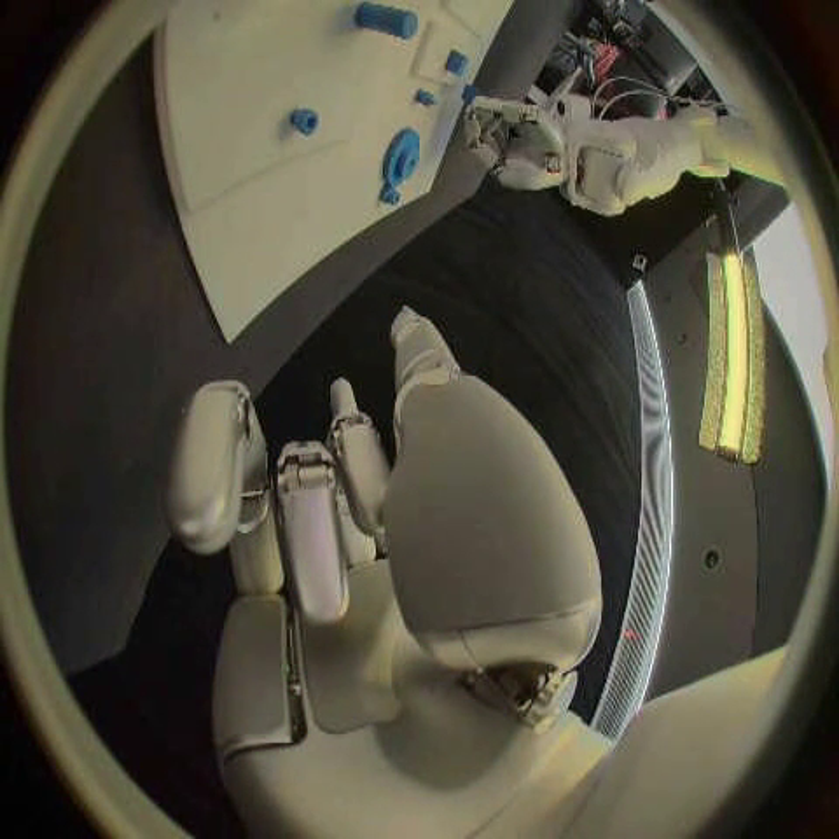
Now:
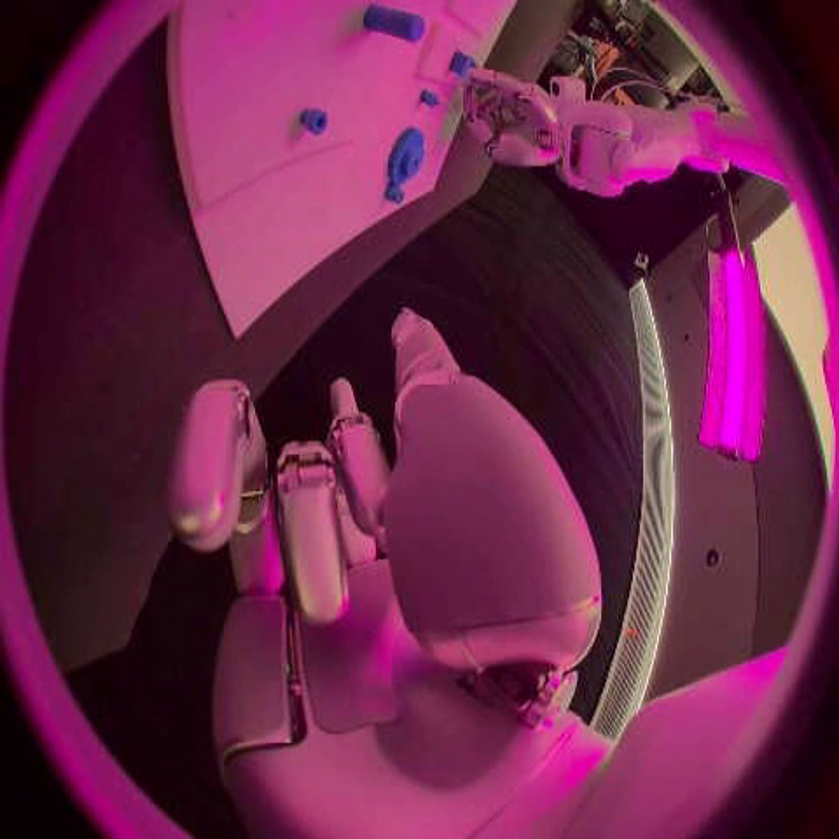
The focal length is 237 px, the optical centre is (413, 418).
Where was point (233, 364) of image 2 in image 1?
[228, 366]
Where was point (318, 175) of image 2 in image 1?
[313, 176]
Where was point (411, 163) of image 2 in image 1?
[407, 164]
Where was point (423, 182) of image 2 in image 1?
[420, 183]
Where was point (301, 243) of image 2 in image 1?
[296, 245]
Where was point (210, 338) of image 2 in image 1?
[204, 340]
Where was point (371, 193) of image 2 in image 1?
[366, 194]
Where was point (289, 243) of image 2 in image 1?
[283, 245]
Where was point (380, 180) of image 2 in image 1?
[375, 182]
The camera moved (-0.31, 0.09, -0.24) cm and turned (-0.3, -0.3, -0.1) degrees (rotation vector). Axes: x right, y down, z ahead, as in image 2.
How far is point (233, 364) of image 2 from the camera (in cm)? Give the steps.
Match in image 1: (228, 366)
Lens distortion: too large to triangulate
Depth by eye: about 20.1 cm
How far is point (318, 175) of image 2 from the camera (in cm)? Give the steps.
Match in image 1: (313, 176)
Lens distortion: too large to triangulate
Depth by eye: about 15.0 cm
